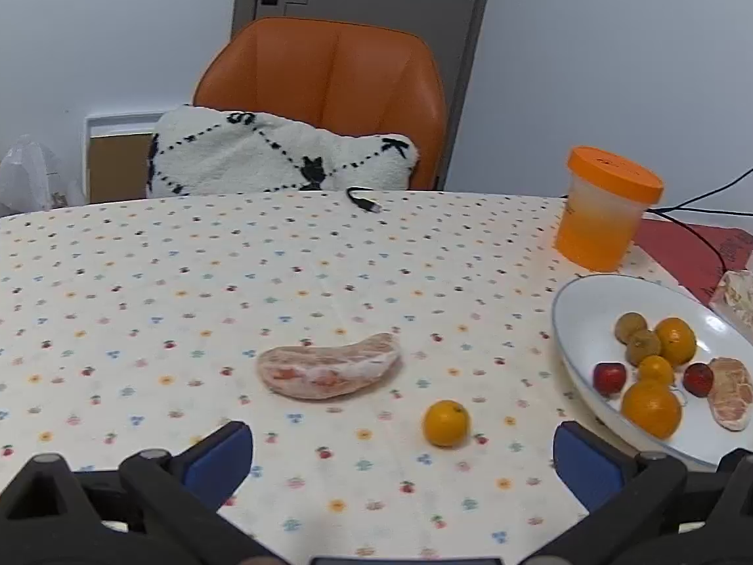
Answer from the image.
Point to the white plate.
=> (581, 318)
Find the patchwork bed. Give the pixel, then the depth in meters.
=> patchwork bed not visible
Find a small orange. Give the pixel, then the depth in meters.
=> (447, 423), 0.250m
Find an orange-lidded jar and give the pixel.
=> (604, 216)
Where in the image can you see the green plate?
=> no green plate in view
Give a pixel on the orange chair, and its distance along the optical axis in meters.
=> (322, 88), 0.863m
